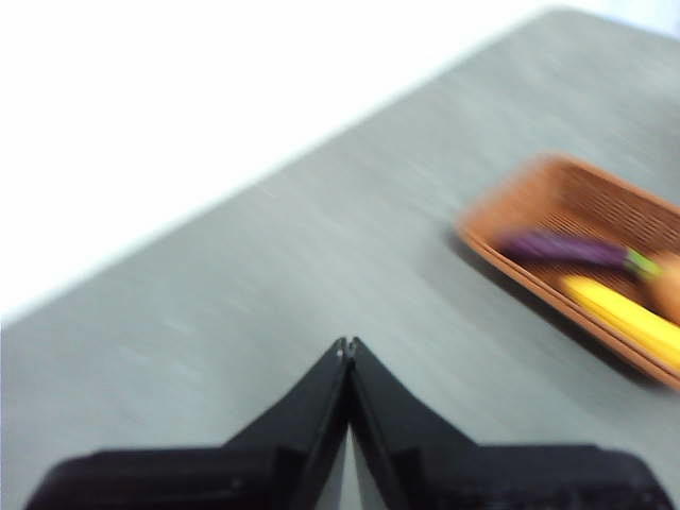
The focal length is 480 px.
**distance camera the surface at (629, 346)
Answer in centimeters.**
45.6 centimeters from the camera.

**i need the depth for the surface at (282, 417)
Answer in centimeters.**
Depth: 8.7 centimeters.

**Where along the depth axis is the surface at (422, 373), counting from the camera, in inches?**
Its depth is about 20.9 inches.

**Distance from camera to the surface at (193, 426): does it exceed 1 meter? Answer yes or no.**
no

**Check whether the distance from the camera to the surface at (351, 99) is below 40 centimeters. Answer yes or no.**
no

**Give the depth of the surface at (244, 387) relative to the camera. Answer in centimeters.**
Looks like 56.1 centimeters.

